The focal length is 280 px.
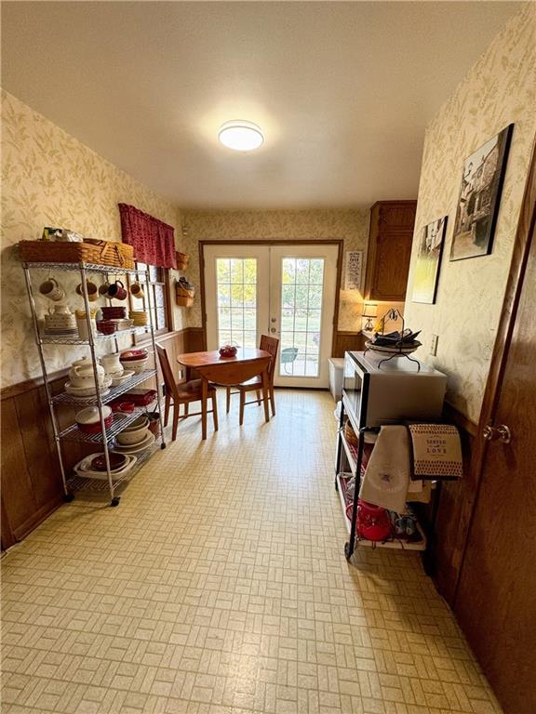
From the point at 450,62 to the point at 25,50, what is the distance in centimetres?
192

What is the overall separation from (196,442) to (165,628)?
5.14 ft

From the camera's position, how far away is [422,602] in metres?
1.37

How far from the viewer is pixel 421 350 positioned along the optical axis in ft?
5.75

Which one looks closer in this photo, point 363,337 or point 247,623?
point 247,623

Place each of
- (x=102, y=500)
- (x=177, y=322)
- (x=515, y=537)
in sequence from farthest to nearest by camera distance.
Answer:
1. (x=177, y=322)
2. (x=102, y=500)
3. (x=515, y=537)

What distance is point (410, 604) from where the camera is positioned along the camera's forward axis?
4.46 ft

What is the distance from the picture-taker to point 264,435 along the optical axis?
9.53ft

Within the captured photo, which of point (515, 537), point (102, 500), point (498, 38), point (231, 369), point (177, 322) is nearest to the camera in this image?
point (515, 537)

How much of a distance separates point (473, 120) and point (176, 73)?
1425 mm

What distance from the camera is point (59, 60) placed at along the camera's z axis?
1.31 meters

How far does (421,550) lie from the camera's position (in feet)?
5.17

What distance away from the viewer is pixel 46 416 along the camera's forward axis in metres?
1.85

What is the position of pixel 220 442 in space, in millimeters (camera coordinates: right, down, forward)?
(-470, 835, 2768)

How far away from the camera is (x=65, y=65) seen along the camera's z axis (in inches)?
52.8

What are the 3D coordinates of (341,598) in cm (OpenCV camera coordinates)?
(36, 118, 138)

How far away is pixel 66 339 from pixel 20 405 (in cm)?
45

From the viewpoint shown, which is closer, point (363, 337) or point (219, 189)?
point (219, 189)

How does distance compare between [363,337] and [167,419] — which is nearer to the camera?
[167,419]

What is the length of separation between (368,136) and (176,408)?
2.67 meters

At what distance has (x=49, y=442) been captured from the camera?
1876 millimetres

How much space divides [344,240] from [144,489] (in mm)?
3582

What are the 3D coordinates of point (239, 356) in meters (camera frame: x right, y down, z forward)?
(-0.30, 0.00, 3.03)
